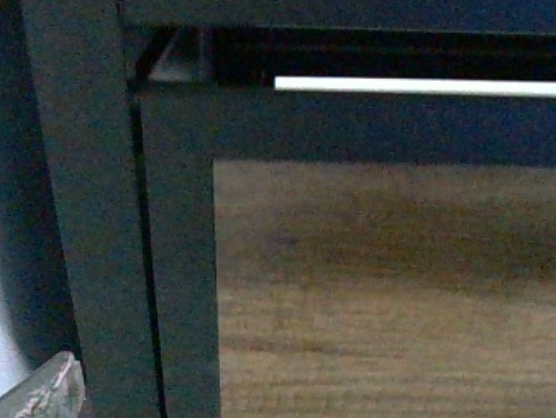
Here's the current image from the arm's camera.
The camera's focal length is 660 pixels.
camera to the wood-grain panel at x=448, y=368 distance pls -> 312 mm
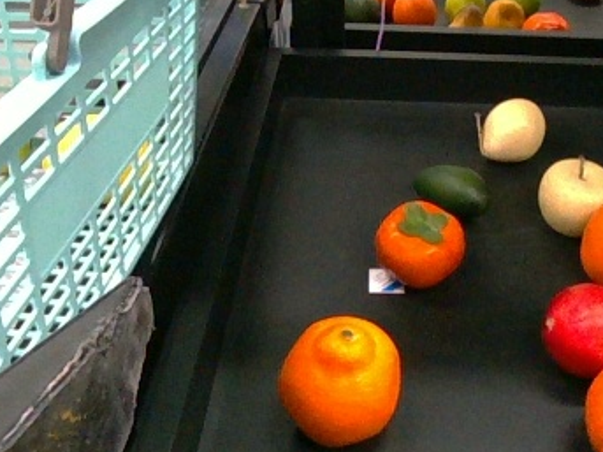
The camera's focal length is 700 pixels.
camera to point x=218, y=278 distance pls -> 629 mm
